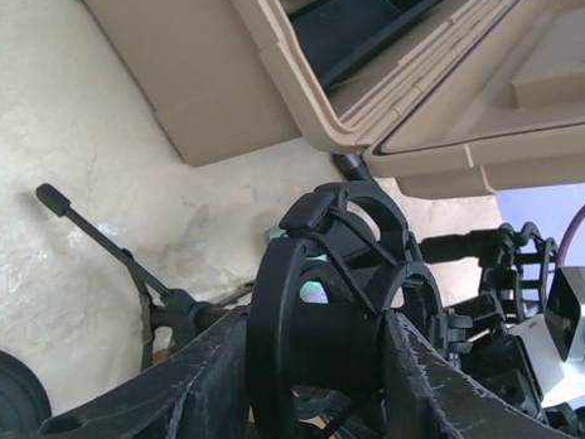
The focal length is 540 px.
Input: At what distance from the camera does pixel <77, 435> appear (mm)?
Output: The camera is 67 mm from pixel <77, 435>.
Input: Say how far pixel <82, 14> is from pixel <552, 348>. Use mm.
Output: About 392 mm.
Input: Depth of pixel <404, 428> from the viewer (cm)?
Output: Approximately 8.7 cm.
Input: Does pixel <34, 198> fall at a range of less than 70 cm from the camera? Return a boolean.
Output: true
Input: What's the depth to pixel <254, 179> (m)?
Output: Roughly 0.502 m from the viewpoint.
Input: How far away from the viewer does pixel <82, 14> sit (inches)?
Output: About 16.3 in.
